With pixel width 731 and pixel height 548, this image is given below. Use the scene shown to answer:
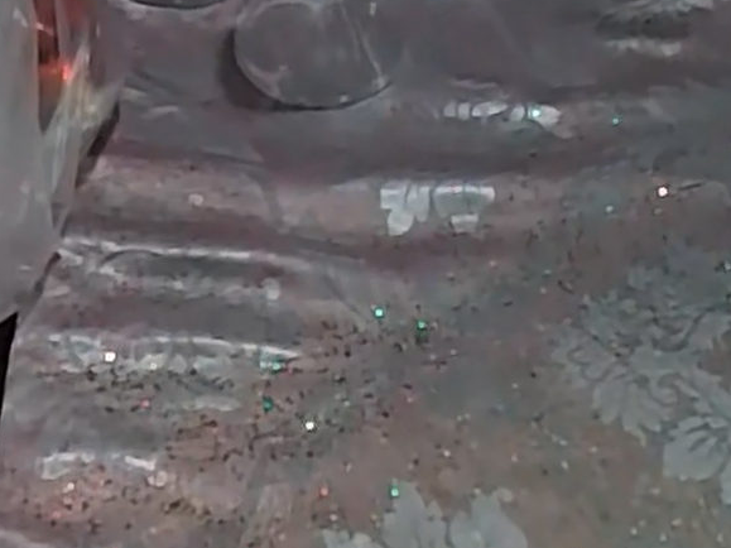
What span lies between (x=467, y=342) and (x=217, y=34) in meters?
0.307

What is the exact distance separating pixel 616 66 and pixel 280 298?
0.316 meters

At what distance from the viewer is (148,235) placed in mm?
615

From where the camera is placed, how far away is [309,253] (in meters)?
0.622

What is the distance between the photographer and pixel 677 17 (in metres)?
0.760

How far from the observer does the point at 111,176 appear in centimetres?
64.0

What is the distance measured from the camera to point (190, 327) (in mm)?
589

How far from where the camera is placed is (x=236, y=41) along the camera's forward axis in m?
0.709

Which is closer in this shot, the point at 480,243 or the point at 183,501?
the point at 183,501

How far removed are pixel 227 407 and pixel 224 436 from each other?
1.7 centimetres

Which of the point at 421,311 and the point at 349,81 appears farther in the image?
the point at 349,81

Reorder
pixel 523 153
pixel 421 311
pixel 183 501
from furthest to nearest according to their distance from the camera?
pixel 523 153, pixel 421 311, pixel 183 501

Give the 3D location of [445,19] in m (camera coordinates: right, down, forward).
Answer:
(0.061, -0.195, 0.734)

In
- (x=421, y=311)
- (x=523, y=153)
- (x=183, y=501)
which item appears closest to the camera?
(x=183, y=501)

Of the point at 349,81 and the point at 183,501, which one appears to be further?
the point at 349,81

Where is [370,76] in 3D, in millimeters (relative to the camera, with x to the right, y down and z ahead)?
(4, -143, 696)

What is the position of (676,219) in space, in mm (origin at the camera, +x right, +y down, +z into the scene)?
(205, -38, 656)

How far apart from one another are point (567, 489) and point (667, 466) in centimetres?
5.9

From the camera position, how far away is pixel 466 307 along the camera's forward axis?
612mm

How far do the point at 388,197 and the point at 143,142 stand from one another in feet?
0.560

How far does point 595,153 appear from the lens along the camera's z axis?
2.237 ft

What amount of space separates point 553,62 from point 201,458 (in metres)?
0.382

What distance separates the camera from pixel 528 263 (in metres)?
0.634
